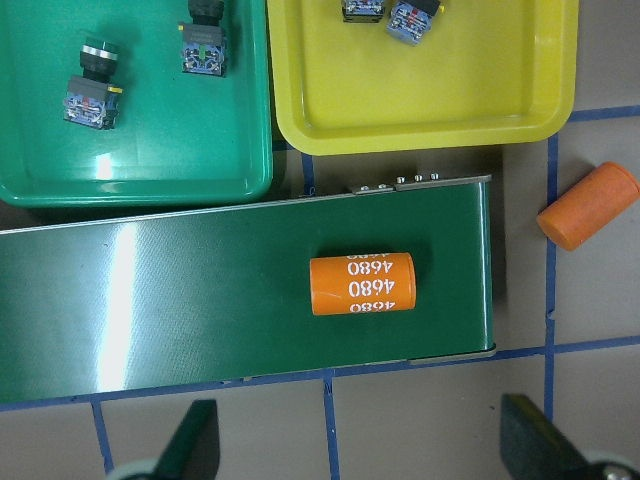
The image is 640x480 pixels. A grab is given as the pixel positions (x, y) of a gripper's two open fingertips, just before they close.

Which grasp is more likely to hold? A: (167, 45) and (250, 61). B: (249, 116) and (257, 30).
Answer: A

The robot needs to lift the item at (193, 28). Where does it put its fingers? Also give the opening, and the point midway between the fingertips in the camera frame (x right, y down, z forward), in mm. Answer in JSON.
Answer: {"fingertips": [[175, 50], [241, 57]], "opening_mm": 57, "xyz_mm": [-99, -162, 405]}

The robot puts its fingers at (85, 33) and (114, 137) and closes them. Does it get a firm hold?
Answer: Yes

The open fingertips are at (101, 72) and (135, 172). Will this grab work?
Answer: No

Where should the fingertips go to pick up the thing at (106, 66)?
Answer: [[71, 72], [135, 101]]

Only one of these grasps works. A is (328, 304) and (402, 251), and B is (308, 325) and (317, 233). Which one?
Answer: B

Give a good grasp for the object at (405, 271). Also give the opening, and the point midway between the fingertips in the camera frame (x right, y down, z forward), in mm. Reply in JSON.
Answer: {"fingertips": [[357, 239], [361, 315]], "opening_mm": 65, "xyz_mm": [31, 32, 382]}

